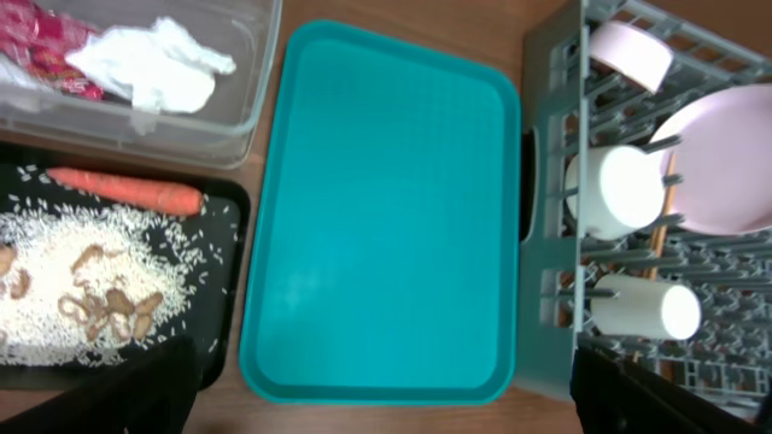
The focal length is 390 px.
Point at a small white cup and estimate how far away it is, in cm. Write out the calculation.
Location: (655, 311)
Opposite edges: (644, 336), (649, 280)
Span in the image = sqrt((649 - 644)^2 + (336 - 280)^2) = 56 px
Physical span: about 6.2 cm
Distance = focal length * physical span / span in the image = 390 * 6.2 / 56 = 43.2 cm
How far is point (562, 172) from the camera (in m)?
0.46
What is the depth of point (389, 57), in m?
0.48
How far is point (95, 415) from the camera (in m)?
0.06
